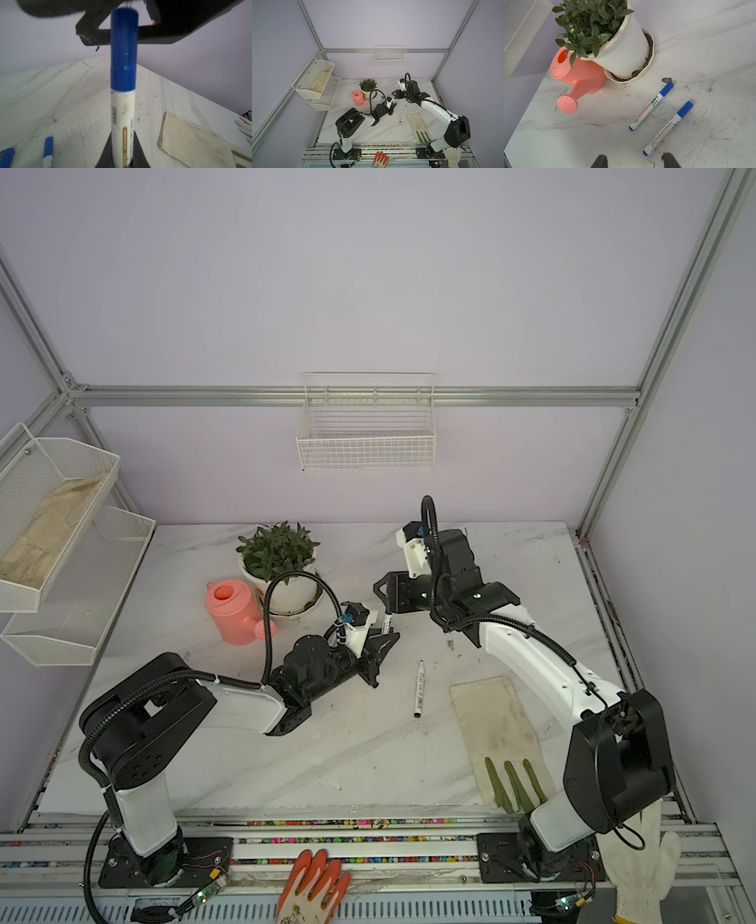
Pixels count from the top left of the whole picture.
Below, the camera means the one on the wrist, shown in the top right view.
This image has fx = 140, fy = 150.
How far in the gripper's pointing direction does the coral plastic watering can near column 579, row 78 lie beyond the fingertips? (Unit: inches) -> Around 10.4 in.
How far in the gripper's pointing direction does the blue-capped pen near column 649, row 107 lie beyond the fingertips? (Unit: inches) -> Around 7.9 in.
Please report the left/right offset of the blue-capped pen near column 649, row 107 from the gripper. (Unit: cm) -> Right by 3.4 cm.
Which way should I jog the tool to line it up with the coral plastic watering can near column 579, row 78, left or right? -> Left.
